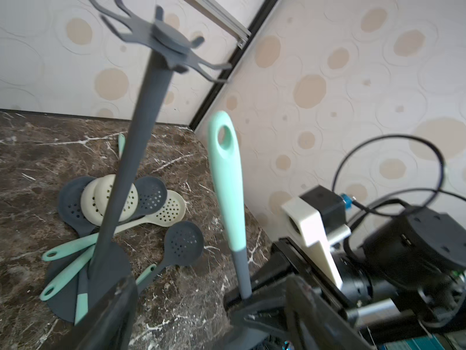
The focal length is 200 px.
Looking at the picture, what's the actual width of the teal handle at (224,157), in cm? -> roughly 2 centimetres
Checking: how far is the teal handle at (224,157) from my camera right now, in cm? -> I'd estimate 12 centimetres.
